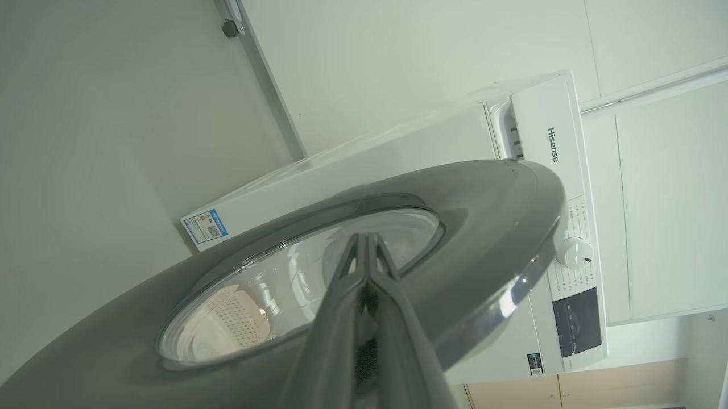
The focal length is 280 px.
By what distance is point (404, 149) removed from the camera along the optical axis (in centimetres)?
44.5

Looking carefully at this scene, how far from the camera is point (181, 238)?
2.200 feet

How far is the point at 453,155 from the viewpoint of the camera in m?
0.43

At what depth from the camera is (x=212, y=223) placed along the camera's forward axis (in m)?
0.60

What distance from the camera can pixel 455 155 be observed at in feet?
1.40

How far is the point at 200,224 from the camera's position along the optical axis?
2.022 feet

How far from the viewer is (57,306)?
436 mm

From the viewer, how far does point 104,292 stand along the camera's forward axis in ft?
1.66
